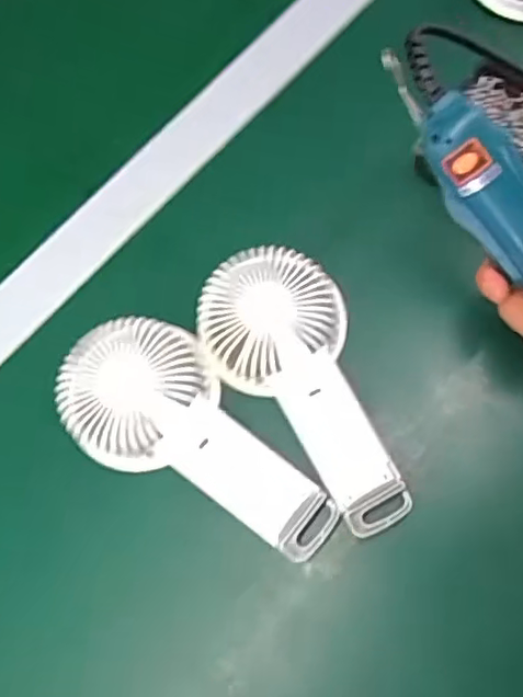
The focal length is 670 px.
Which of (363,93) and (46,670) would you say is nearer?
(46,670)

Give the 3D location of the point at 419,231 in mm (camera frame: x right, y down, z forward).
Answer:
(115, -83, 470)

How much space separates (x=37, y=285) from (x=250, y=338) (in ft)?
0.532

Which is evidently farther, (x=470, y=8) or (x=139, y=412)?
(x=470, y=8)

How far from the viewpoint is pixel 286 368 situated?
393mm

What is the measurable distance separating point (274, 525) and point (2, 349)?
0.719 ft

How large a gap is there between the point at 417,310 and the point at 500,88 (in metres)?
0.162

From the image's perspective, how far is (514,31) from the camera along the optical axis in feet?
1.559

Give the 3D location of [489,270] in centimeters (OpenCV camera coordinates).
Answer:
(12.7, -4.3, 35.6)

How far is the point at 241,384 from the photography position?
1.390ft

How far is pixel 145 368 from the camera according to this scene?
0.400 m

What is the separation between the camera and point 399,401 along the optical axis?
467 millimetres

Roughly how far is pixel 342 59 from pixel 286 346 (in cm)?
23.5

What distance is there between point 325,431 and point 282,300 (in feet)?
0.264

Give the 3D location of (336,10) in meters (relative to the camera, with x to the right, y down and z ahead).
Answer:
(0.059, -0.250, 0.502)

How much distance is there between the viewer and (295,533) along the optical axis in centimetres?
37.8

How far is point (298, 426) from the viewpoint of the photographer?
390mm

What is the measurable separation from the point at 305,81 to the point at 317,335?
0.207 m

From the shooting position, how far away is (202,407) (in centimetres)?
39.9

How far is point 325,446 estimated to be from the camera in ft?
1.264
